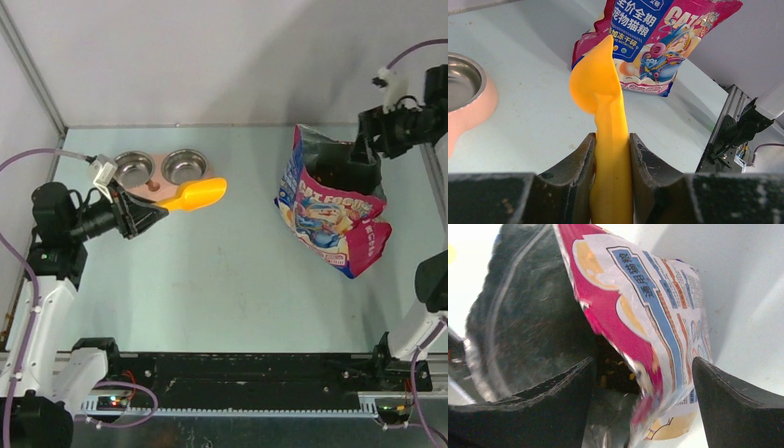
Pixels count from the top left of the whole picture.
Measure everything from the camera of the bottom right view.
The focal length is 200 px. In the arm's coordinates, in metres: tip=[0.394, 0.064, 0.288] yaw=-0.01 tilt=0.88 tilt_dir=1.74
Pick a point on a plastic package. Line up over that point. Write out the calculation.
Plastic package: at (650, 317)
Going straight down, the gripper lands at: (643, 360)
Gap right in the image ≈ 0.005 m
Gap up in the image ≈ 0.032 m
Image right, in the arm's axes = (cos(yaw), sin(yaw)) = (cos(-0.01), sin(-0.01)) = (1.000, -0.010)
Image up, in the arm's axes = (-sin(yaw), cos(yaw)) = (0.010, 1.000)
Move = gap right × image right + gap up × image up = 0.005 × (1.000, -0.010) + 0.032 × (0.010, 1.000) = (0.005, 0.032) m
Target = tip + move = (0.394, 0.064) + (0.005, 0.032) = (0.399, 0.096) m
Length of the move = √(0.005² + 0.032²) = 0.032 m
Lined up already (within 0.02 m)? 0.032 ≥ 0.02, so no
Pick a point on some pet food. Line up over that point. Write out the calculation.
Pet food: at (616, 374)
Going straight down, the gripper lands at: (643, 360)
Gap right in the image ≈ -0.084 m
Gap up in the image ≈ -0.051 m
Image right, in the arm's axes = (cos(yaw), sin(yaw)) = (cos(-0.01), sin(-0.01)) = (1.000, -0.010)
Image up, in the arm's axes = (-sin(yaw), cos(yaw)) = (0.010, 1.000)
Move = gap right × image right + gap up × image up = -0.084 × (1.000, -0.010) + (-0.051) × (0.010, 1.000) = (-0.085, -0.050) m
Target = tip + move = (0.394, 0.064) + (-0.085, -0.050) = (0.309, 0.014) m
Length of the move = √((-0.085)² + (-0.050)²) = 0.099 m
Lined up already (within 0.02 m)? 0.099 ≥ 0.02, so no
